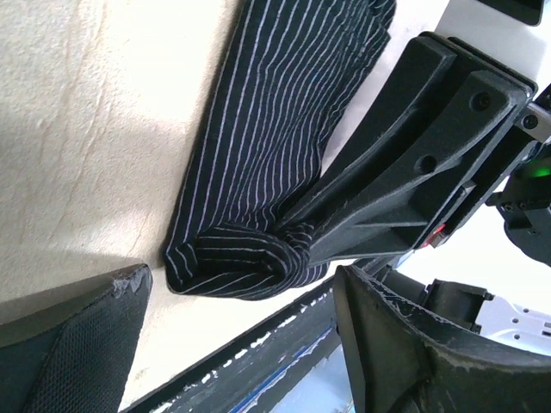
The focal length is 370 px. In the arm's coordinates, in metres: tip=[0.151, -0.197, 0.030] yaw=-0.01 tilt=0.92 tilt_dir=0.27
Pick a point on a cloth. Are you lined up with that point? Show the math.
Cloth: pixel (306, 46)
Where the gripper would land if it went straight down: (247, 272)
Offset right in the image ≈ 0.065 m
Offset up in the image ≈ 0.072 m
Image right, in the arm's axes = (cos(yaw), sin(yaw)) = (cos(-0.01), sin(-0.01)) = (1.000, -0.010)
Image up, in the arm's axes = (-sin(yaw), cos(yaw)) = (0.010, 1.000)
Move = offset right * image right + offset up * image up = 0.065 * (1.000, -0.010) + 0.072 * (0.010, 1.000) = (0.066, 0.071) m
Goal = tip + move = (0.151, -0.197) + (0.066, 0.071) = (0.217, -0.126) m
Distance to move = sqrt(0.066^2 + 0.071^2) = 0.097 m
Lined up (within 0.02 m)? 0.097 >= 0.02, so no
